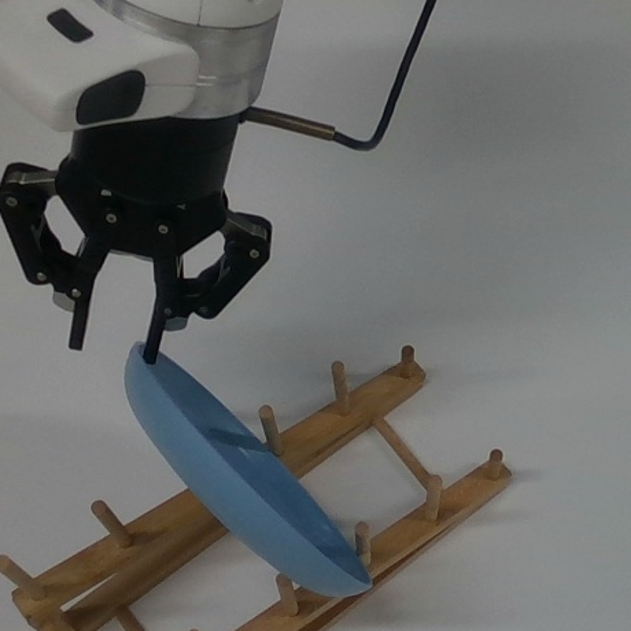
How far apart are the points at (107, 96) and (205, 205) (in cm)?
11.2
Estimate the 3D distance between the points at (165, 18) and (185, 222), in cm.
13.2
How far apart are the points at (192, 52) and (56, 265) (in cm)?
17.4
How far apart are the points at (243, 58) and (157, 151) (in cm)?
6.2
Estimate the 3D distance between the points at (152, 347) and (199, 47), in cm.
20.6
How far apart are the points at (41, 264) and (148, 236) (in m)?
0.058
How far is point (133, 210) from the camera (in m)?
0.611
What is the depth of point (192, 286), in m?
0.661
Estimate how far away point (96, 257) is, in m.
0.622
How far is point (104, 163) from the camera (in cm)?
56.8
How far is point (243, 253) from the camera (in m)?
0.631
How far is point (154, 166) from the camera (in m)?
0.565
